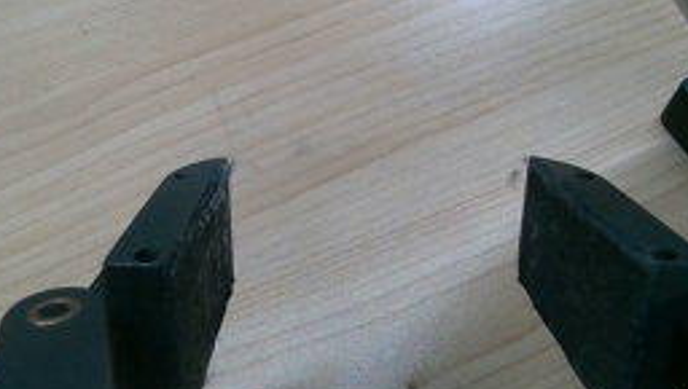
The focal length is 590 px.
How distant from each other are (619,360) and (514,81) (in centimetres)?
13.5

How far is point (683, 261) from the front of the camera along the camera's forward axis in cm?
7.3

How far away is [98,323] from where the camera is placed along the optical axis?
0.064m

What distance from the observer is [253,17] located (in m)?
0.228

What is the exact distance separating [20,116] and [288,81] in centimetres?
10.1

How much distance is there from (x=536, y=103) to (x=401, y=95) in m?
0.044

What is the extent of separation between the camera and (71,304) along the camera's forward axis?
67mm

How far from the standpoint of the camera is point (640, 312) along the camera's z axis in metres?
0.075

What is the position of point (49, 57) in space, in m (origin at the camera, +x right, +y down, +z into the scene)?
(-0.118, -0.055, 0.226)

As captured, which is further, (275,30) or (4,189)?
(275,30)

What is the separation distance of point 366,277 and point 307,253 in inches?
0.74

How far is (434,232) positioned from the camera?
170 mm

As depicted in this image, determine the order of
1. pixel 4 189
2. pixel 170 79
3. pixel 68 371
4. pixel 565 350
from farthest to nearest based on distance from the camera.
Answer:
pixel 170 79
pixel 4 189
pixel 565 350
pixel 68 371

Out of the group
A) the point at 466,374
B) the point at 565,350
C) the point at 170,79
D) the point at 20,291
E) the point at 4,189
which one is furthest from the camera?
the point at 170,79

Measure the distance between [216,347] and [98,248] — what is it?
5.2 centimetres

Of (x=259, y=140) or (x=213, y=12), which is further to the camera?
(x=213, y=12)

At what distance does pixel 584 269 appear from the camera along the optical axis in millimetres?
88

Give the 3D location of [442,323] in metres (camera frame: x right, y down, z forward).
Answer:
(0.025, 0.034, 0.156)

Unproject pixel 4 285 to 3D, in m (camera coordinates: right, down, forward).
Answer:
(-0.103, 0.028, 0.172)

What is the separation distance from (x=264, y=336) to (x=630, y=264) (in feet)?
0.342

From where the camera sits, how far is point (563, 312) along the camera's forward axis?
96 mm

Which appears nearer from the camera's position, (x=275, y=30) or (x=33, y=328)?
(x=33, y=328)

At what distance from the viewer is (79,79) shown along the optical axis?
0.218 metres
